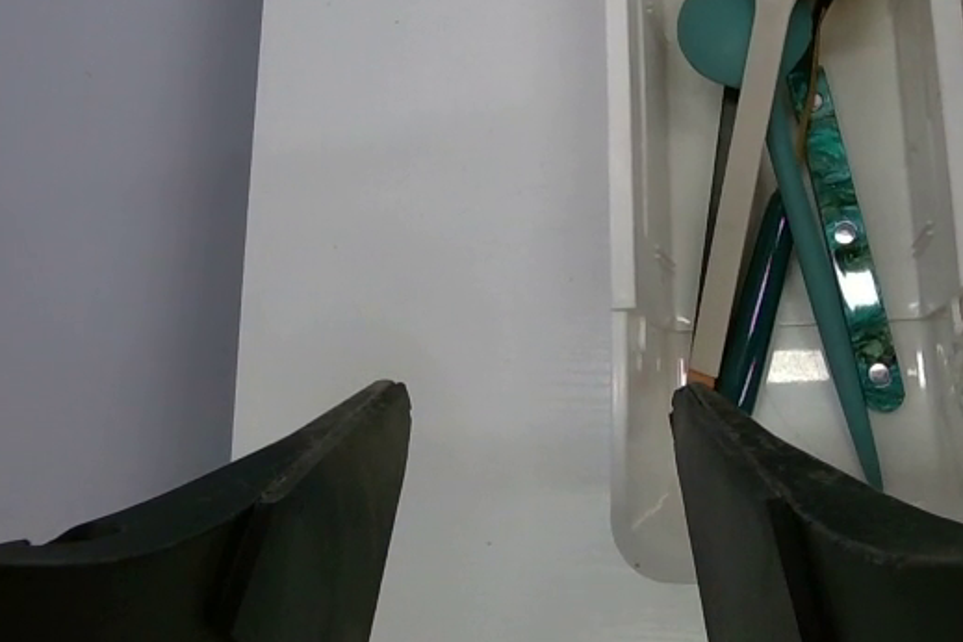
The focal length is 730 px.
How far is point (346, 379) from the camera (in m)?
0.303
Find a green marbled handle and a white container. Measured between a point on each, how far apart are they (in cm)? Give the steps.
Green marbled handle: at (845, 232), depth ≈ 23.1 cm
White container: at (895, 41), depth ≈ 24.4 cm
Gap in the image plane ≈ 7.0 cm
Depth gap = 24.4 - 23.1 = 1.3 cm
Total distance = √(gap in the image plane² + depth gap²) = √(7.0² + 1.3²) = 7.1 cm
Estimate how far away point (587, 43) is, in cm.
29.1
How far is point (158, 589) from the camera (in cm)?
6.4
